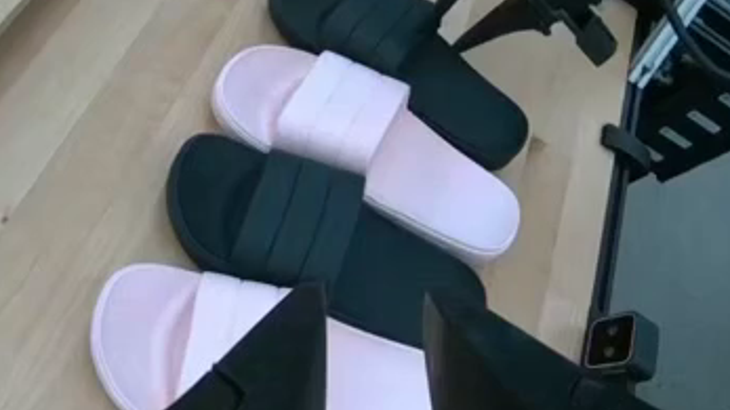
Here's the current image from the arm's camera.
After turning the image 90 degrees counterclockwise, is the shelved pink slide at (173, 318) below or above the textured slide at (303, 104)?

below

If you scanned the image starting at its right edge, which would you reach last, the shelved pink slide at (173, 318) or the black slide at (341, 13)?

the shelved pink slide

